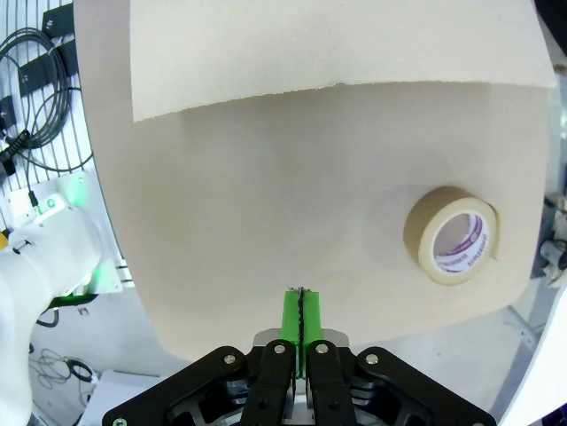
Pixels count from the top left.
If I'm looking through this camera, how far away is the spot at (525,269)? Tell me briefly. From the lens, the spot at (525,269) is about 40.9cm away.
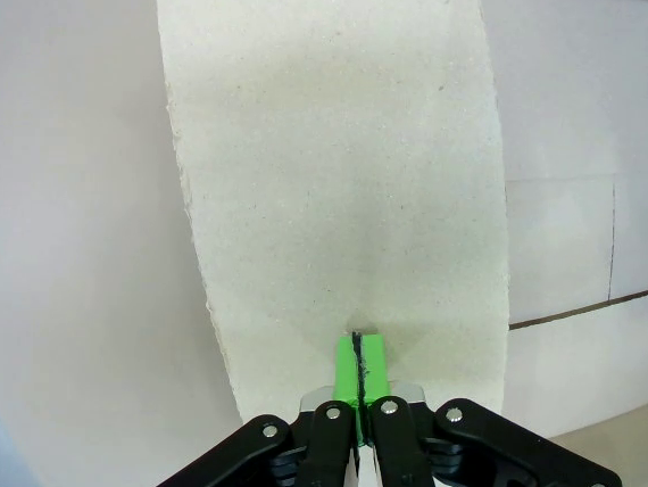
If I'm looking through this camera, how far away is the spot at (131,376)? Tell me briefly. From the lens, the spot at (131,376) is about 28.9cm away.
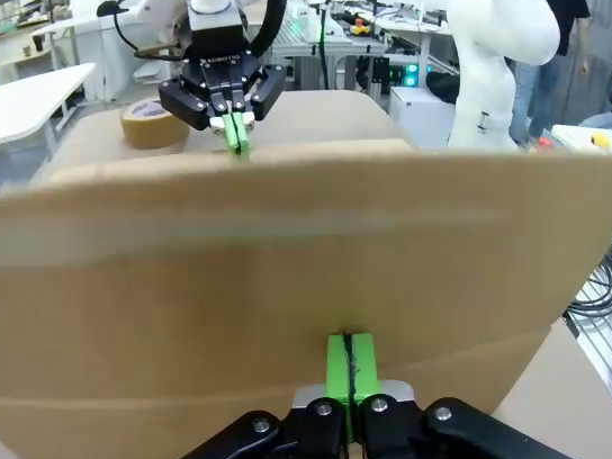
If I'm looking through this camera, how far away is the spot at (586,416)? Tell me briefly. From the lens, the spot at (586,416) is about 25.6cm away.
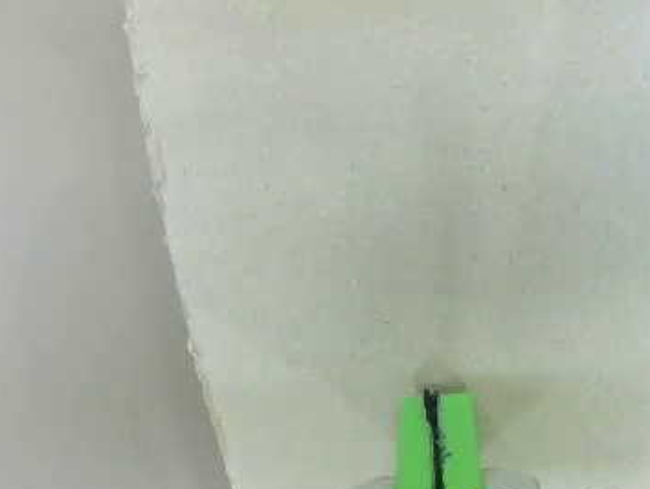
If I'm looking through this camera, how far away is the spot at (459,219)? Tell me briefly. From the lens, the spot at (459,219) is about 13.3cm away.
